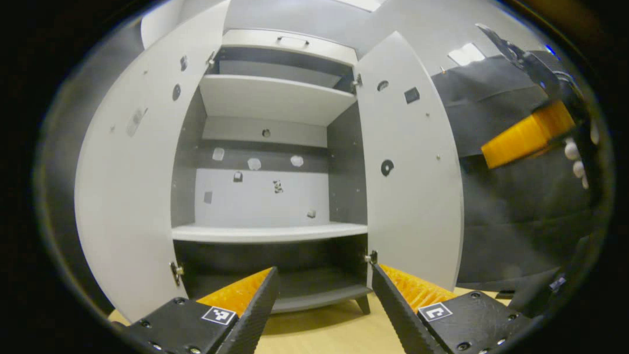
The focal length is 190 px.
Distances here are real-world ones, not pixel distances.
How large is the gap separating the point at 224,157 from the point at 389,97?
0.549 m

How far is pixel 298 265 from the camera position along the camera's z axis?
59.5cm

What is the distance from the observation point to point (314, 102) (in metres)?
0.579

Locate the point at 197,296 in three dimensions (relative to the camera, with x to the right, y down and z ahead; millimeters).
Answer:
(-296, 322, 300)

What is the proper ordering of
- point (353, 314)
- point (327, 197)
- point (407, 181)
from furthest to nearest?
point (327, 197) > point (353, 314) > point (407, 181)

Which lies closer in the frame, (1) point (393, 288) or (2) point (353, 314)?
(1) point (393, 288)

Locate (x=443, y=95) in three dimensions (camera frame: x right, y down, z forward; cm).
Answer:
(82.4, -62.1, 90.3)

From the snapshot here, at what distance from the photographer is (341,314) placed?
1.403 ft

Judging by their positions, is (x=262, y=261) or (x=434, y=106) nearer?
(x=434, y=106)

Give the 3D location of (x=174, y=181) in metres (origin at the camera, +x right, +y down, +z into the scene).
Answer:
(-0.322, 0.008, 0.343)

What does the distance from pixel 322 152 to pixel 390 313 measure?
68.8 cm

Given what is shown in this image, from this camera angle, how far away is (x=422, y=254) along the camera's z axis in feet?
0.907

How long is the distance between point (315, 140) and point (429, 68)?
1149mm

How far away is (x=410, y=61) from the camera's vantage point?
12.27 inches

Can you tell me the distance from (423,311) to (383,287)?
0.175 feet

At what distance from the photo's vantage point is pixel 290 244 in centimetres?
60.1

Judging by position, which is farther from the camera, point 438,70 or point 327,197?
point 438,70

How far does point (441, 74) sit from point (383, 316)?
5.036ft

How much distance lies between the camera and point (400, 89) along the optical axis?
34.9 cm

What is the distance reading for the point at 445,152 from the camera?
0.254 metres

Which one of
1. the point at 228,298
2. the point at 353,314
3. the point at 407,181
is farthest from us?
the point at 353,314

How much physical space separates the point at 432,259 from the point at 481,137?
904 mm

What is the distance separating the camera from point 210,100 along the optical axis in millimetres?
497
